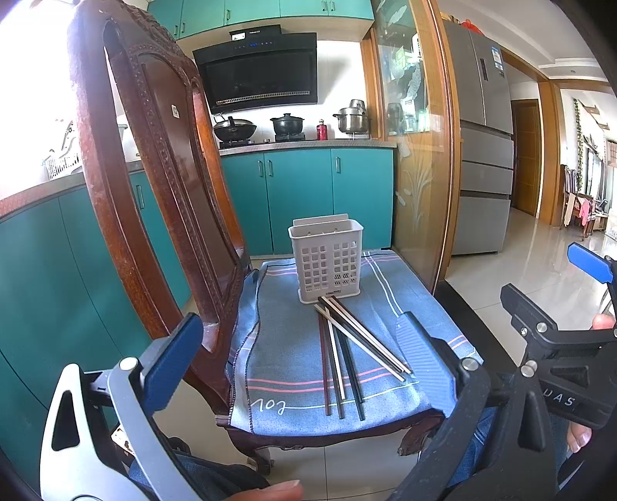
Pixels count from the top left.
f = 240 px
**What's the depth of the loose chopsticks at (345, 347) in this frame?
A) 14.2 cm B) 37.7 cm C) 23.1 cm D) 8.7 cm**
B

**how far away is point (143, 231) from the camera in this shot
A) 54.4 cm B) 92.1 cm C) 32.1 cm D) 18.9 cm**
D

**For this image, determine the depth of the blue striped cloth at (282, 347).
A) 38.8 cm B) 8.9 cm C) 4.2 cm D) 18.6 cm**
A

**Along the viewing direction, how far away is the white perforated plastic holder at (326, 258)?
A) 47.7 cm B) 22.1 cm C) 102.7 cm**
A

